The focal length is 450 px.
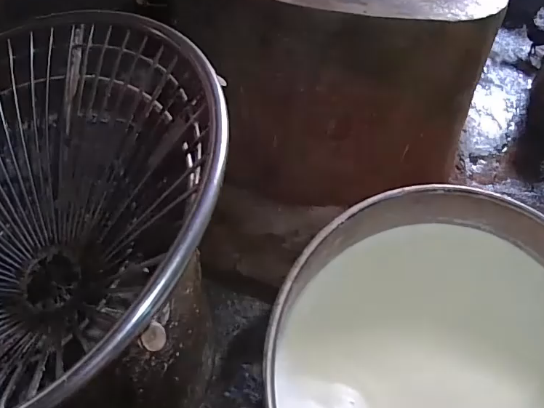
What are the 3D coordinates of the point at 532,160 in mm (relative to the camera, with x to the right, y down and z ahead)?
(1295, -263, 1995)

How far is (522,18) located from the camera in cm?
279.1

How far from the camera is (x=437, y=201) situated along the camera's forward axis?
2.793ft

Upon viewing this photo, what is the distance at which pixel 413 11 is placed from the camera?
1062mm

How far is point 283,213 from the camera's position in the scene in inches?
58.84

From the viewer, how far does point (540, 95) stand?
2.12 meters

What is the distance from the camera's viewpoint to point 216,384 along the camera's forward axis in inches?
52.11

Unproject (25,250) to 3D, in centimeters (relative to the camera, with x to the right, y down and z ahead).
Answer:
(-58.8, 8.4, 94.5)

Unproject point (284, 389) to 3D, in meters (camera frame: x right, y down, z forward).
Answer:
(0.017, 0.312, 0.716)

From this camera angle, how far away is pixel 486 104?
7.405 ft

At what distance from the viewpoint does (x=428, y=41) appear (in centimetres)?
106.6

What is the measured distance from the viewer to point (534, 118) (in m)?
2.10
